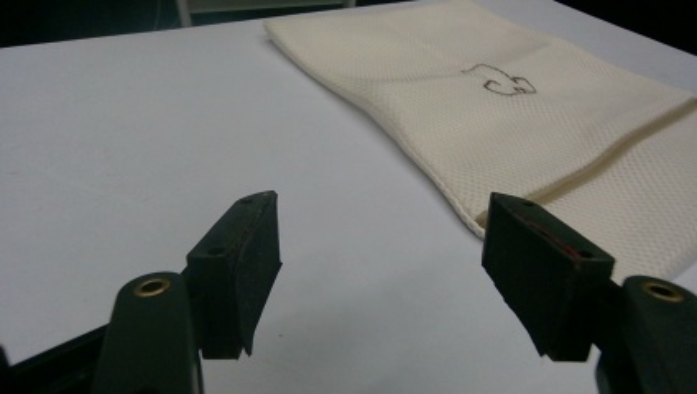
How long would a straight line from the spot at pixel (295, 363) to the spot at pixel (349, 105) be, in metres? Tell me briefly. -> About 0.198 m, straight-line.
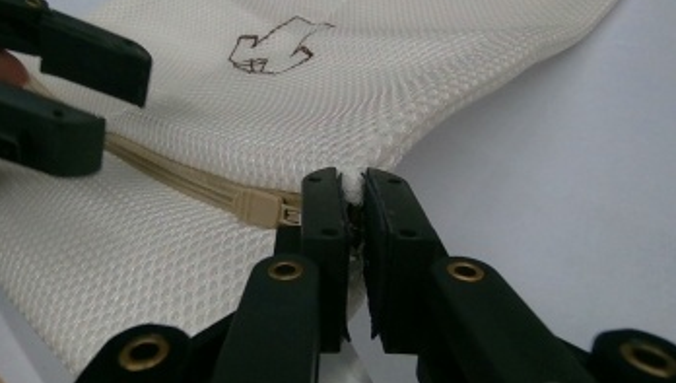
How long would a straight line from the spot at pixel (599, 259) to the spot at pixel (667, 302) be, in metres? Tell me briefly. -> About 0.023 m, straight-line.
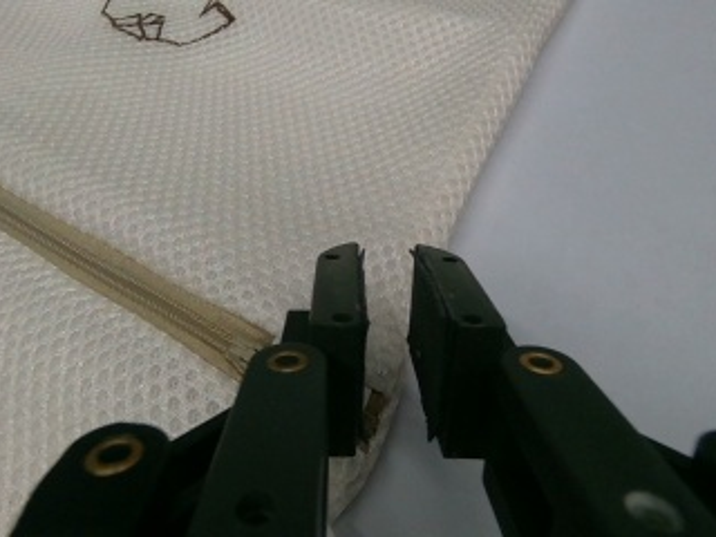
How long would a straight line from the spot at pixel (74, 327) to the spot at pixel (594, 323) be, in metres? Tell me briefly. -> About 0.133 m, straight-line.
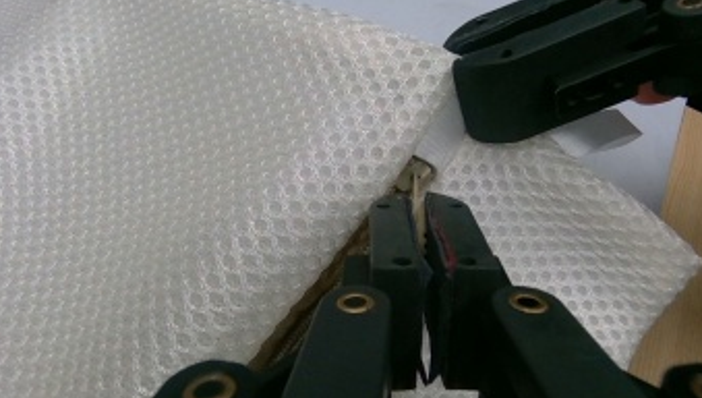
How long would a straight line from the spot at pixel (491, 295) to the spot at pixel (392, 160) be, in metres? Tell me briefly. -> About 0.040 m, straight-line.
